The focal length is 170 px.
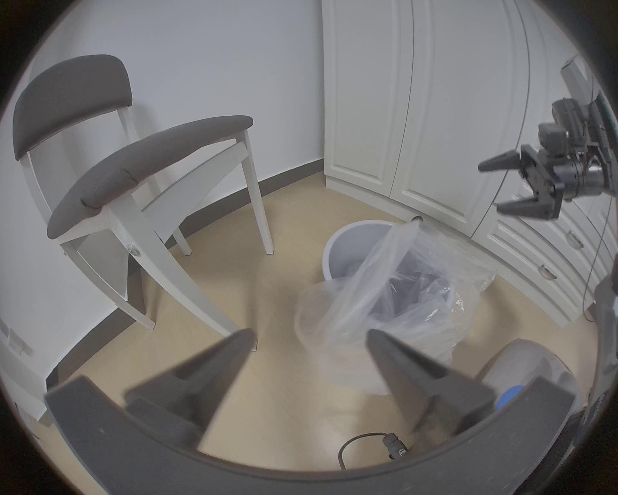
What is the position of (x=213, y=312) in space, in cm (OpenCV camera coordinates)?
(-14.5, 9.7, 22.2)

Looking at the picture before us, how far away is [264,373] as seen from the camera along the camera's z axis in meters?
0.333

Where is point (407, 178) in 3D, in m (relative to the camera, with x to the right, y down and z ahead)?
(0.408, -0.290, 0.598)

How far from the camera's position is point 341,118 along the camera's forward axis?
64.0 centimetres

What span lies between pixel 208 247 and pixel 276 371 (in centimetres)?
55.0

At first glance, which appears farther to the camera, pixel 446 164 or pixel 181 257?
pixel 181 257

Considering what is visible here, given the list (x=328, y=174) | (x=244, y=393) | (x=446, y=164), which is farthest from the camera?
(x=328, y=174)

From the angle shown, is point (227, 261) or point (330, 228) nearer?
point (227, 261)

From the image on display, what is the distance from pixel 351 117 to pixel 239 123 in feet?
1.941

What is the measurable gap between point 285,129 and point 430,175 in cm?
75.5

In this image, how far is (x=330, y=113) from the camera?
0.658 meters

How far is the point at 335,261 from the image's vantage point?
0.316 meters

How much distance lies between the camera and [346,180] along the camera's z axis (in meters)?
0.829

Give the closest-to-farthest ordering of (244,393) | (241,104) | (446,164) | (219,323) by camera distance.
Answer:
(219,323) < (244,393) < (446,164) < (241,104)

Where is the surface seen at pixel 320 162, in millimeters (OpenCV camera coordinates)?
(86, -617, 1123)

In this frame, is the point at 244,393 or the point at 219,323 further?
the point at 244,393

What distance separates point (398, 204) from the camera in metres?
0.699

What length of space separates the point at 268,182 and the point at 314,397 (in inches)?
37.97

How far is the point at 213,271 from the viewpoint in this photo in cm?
55.1

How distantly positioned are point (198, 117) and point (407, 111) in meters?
0.802

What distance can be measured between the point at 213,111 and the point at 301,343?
89.5 cm

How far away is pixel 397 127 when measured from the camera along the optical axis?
0.506 metres

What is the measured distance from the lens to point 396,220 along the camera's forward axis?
2.405 feet
